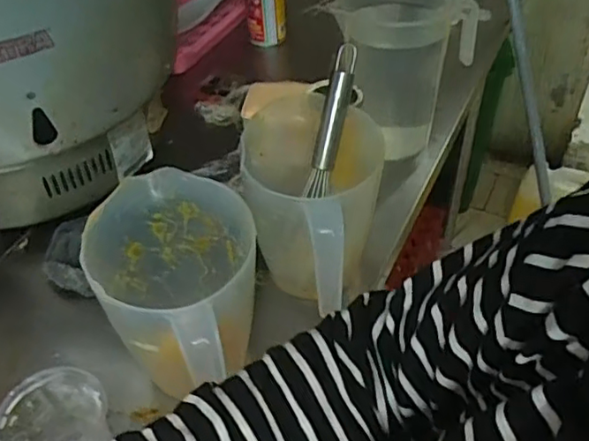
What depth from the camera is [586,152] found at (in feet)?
7.175

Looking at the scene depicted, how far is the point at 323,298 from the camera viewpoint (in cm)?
59.0

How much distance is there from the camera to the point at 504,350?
263 millimetres

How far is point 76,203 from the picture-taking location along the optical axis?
742 mm

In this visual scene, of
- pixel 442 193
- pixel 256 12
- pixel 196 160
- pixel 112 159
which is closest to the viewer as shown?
pixel 112 159

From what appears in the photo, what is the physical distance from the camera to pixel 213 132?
0.930 meters

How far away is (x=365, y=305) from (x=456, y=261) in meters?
0.067

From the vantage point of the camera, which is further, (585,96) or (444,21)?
(585,96)

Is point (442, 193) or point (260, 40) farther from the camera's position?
point (442, 193)

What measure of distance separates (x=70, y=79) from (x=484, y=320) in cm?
47.8

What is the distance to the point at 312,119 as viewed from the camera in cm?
67.0

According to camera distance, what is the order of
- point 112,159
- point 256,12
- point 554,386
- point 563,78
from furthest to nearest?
point 563,78
point 256,12
point 112,159
point 554,386

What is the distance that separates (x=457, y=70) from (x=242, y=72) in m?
0.347

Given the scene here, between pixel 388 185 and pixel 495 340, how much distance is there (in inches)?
21.83

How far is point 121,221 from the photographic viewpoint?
0.560m

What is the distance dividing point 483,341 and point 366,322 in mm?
109

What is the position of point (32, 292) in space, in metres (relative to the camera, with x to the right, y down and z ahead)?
(-0.325, 0.089, 0.742)

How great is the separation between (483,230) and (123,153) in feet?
5.077

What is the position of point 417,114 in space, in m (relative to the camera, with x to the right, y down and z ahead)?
(0.228, -0.199, 1.133)

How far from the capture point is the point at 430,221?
152.5 centimetres

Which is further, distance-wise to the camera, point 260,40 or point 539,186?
point 539,186

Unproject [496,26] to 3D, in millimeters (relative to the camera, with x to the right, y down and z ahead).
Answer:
(370, -355, 1115)

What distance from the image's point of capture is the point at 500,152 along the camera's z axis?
2.082m
